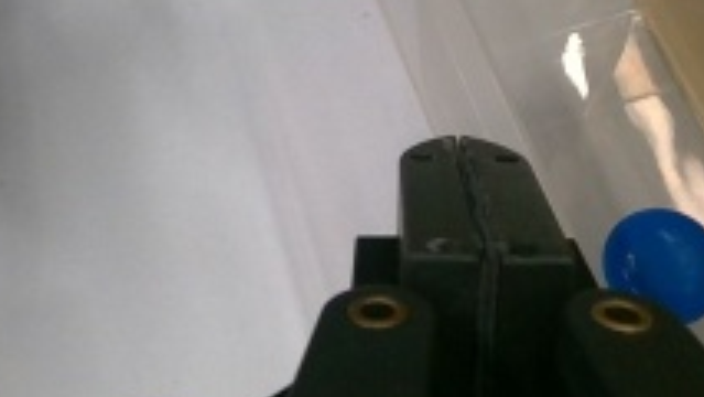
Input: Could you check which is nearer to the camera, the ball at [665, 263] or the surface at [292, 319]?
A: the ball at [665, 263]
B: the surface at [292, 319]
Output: A: the ball at [665, 263]
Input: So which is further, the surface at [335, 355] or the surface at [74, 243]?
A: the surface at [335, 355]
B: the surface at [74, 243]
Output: B: the surface at [74, 243]
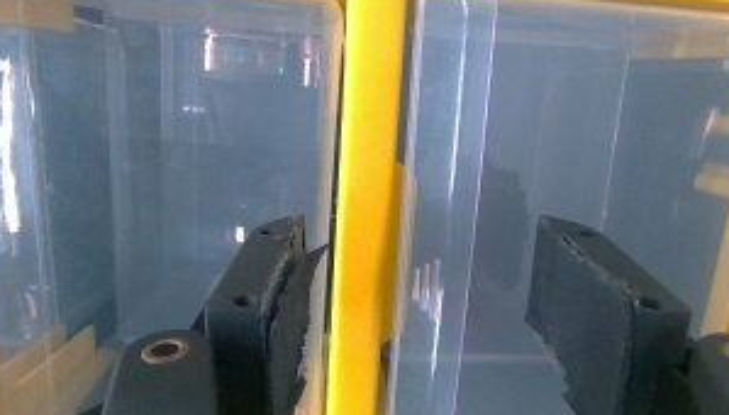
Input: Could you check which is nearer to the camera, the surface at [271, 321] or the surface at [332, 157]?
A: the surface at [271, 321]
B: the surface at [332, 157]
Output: A: the surface at [271, 321]
